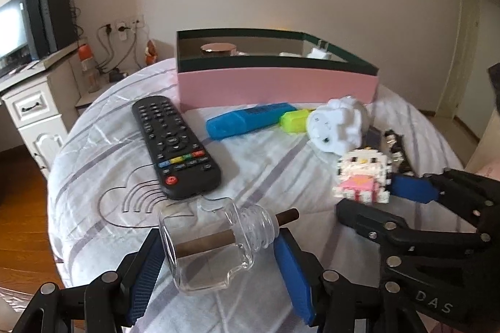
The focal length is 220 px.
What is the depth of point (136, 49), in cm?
110.8
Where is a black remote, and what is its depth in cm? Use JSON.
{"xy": [187, 172], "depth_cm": 15.4}
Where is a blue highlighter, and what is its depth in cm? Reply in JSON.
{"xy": [240, 121], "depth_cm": 19.4}
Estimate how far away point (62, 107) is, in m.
0.80
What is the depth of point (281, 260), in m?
0.10
